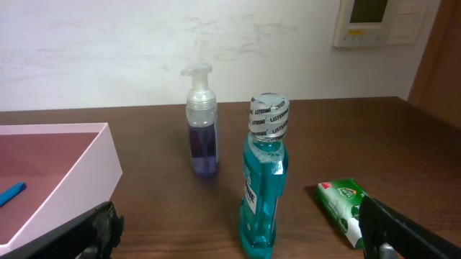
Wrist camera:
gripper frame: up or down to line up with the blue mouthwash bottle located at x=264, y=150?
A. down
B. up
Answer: A
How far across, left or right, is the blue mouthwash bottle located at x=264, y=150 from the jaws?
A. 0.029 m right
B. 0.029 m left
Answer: A
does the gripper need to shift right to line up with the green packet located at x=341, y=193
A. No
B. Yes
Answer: B
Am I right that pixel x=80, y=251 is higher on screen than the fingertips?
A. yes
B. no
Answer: B
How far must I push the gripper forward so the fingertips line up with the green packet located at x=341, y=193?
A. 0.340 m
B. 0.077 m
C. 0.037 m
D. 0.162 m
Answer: D
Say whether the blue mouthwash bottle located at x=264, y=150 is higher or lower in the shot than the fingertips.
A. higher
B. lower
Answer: A
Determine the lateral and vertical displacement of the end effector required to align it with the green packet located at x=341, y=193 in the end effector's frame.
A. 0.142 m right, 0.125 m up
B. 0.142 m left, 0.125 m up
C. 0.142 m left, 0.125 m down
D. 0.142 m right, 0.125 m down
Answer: D
